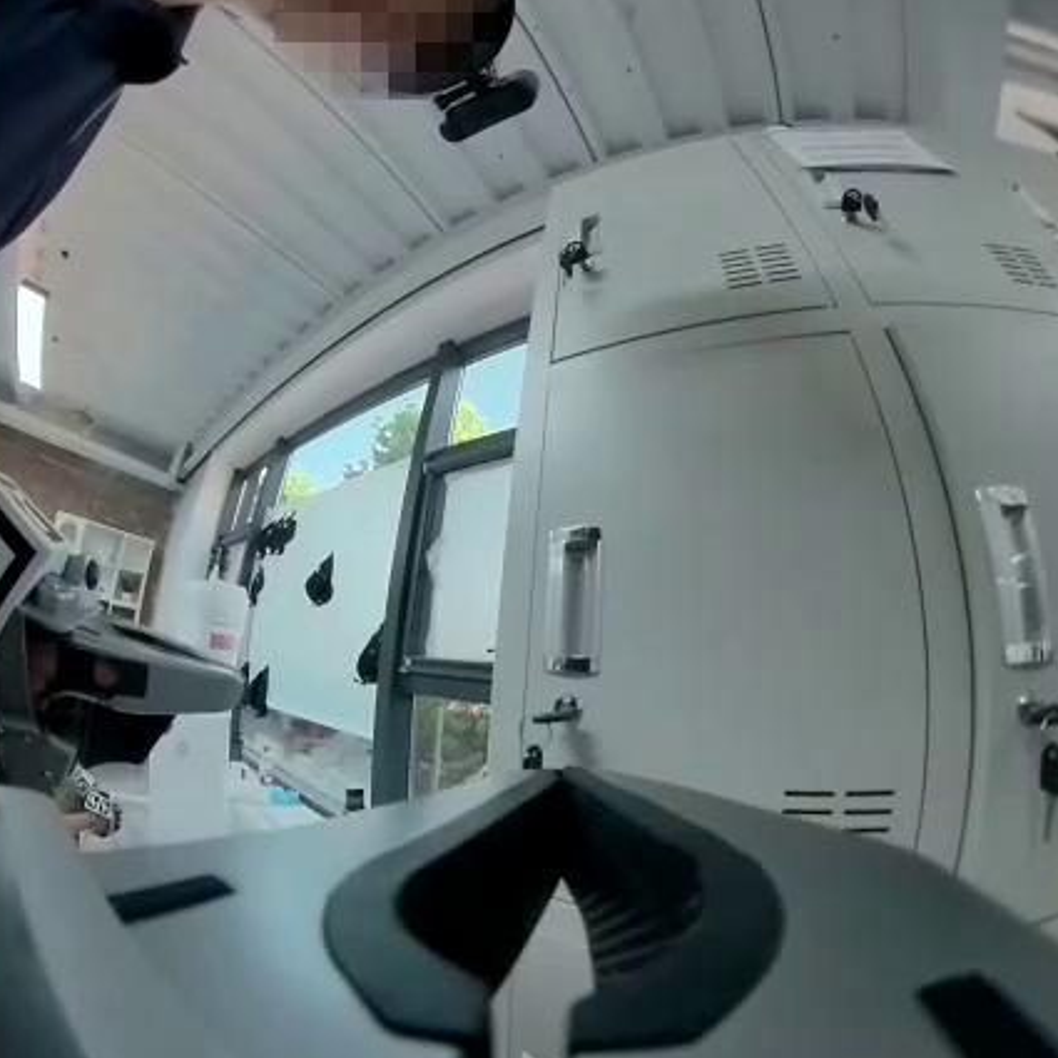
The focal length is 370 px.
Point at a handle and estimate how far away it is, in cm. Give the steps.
Pixel: (576, 548)
Endpoints: (570, 675), (575, 526)
Span in pixels = √((575 - 570)² + (675 - 526)²) = 149 px
Physical span ≈ 10.8 cm
Distance = focal length · physical span / span in pixels = 370 · 10.8 / 149 = 26.8 cm
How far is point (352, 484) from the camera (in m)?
1.773
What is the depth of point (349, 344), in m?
1.557
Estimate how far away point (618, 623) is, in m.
0.248
